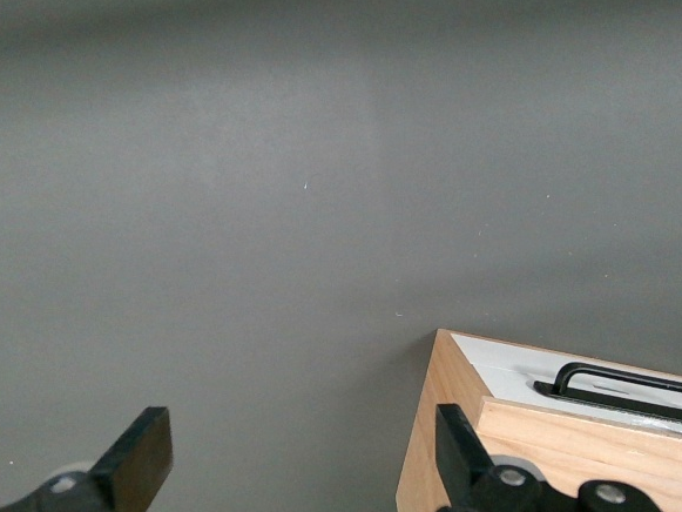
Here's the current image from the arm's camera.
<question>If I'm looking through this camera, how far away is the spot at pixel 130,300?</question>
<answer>Its depth is about 23.6 inches.</answer>
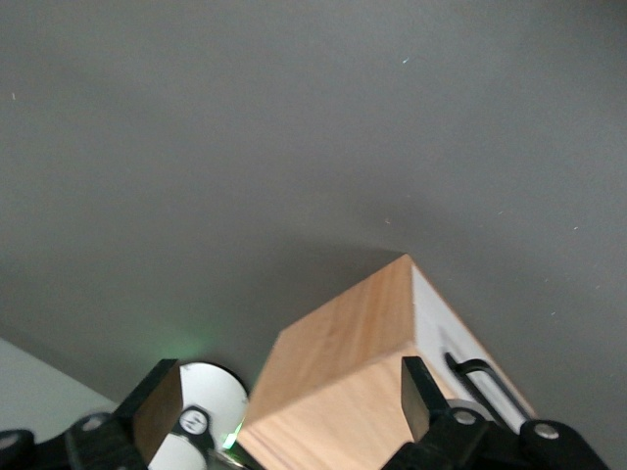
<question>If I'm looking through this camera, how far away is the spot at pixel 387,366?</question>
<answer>Its depth is about 14.5 inches.</answer>
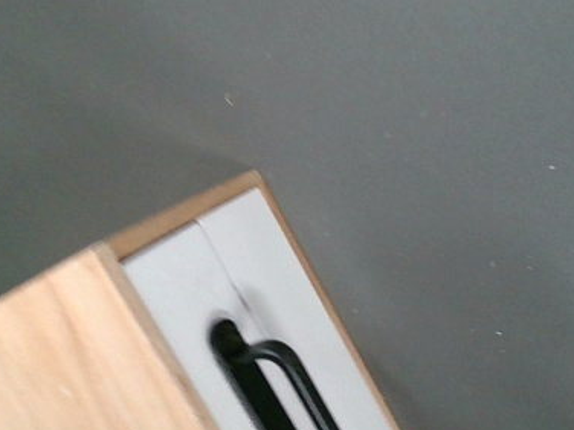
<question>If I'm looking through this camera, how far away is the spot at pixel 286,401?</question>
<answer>Its depth is about 12.9 inches.</answer>
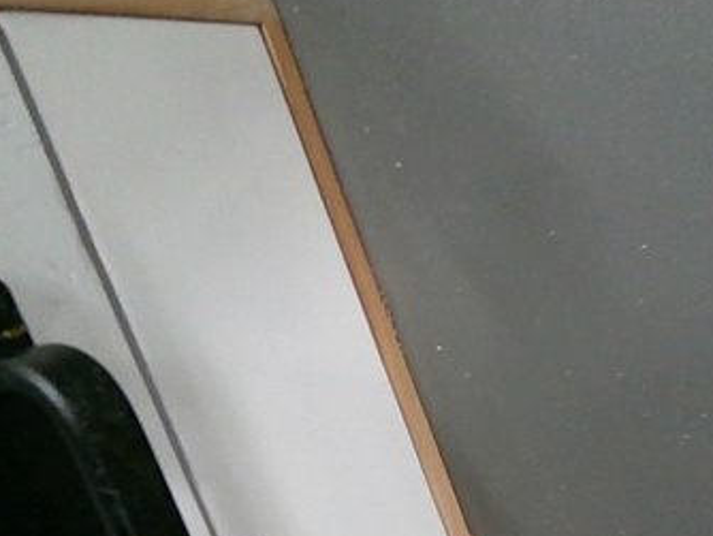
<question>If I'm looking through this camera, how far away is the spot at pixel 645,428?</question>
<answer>Its depth is about 10.6 inches.</answer>
